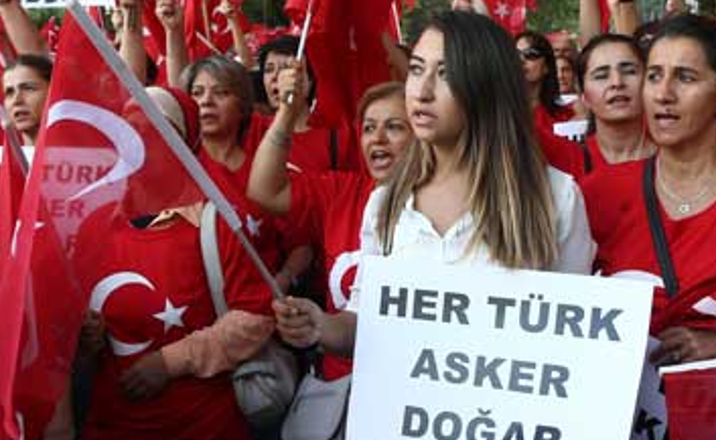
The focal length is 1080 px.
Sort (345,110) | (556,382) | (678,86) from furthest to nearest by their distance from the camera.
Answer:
(345,110) → (678,86) → (556,382)

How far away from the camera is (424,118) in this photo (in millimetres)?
2682

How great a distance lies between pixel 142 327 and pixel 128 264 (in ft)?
0.64

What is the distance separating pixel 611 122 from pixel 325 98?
1171 millimetres

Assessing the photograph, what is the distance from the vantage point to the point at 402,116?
3872mm

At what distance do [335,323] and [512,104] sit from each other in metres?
0.73

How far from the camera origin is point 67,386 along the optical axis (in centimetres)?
302

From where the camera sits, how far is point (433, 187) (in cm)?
278

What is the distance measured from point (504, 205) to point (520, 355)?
369 millimetres

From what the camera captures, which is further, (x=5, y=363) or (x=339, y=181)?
(x=339, y=181)

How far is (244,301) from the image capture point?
3.31m

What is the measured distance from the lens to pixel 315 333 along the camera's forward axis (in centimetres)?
283

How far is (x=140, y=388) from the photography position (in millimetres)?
3286

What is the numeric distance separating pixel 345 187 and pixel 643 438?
1.43 m

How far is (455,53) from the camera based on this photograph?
2.66 meters

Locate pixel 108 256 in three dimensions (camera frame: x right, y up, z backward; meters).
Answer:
(-0.76, -0.11, -3.35)

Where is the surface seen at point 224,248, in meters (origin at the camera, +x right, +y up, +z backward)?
(-0.40, -0.09, -3.31)

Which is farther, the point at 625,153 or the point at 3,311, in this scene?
the point at 625,153

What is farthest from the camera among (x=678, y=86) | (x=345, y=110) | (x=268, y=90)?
(x=268, y=90)

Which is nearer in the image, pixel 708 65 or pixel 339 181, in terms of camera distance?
pixel 708 65

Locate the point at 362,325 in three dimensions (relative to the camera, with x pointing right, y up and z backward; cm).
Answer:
(1, -26, -263)

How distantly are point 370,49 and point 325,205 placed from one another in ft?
2.79

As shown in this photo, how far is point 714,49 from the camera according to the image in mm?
2914
